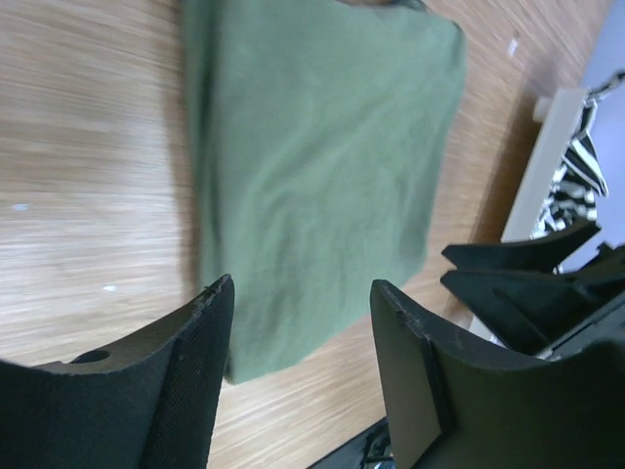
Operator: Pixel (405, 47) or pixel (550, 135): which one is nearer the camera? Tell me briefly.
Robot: Pixel (405, 47).
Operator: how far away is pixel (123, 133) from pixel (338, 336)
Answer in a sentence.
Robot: They're about 278 mm apart.
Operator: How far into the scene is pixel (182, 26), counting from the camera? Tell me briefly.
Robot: Somewhere near 183 mm.
